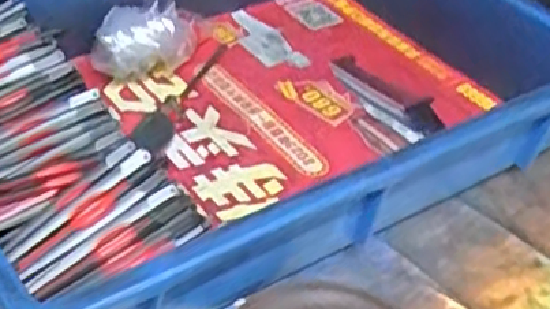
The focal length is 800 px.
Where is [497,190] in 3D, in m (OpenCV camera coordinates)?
(0.147, 0.025, 0.556)

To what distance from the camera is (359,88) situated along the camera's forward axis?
2.013 feet

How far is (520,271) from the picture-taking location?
0.499 metres

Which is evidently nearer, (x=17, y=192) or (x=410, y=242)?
(x=17, y=192)

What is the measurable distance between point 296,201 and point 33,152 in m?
0.156

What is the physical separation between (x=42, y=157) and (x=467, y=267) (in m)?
0.263

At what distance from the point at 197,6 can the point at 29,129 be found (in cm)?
23.8

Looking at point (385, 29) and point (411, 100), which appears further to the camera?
point (385, 29)

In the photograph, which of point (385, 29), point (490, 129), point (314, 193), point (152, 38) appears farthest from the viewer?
point (385, 29)

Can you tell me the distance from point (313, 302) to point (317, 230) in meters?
0.040

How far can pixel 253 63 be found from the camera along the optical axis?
2.025 ft

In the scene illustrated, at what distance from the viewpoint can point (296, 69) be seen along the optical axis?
61.9 cm

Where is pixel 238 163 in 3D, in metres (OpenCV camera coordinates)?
(-0.025, 0.006, 0.529)

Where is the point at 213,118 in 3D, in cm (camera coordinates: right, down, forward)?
(-4.4, -2.5, 56.1)

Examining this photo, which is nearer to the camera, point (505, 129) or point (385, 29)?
point (505, 129)

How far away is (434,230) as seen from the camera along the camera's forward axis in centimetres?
51.6

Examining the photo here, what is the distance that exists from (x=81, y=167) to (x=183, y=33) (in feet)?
0.574

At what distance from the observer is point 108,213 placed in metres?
0.410

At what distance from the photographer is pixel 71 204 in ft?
1.368

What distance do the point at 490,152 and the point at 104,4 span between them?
283mm

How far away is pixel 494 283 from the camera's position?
19.30 inches

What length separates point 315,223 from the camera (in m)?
0.430

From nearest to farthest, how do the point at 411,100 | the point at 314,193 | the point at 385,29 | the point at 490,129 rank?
the point at 314,193, the point at 490,129, the point at 411,100, the point at 385,29
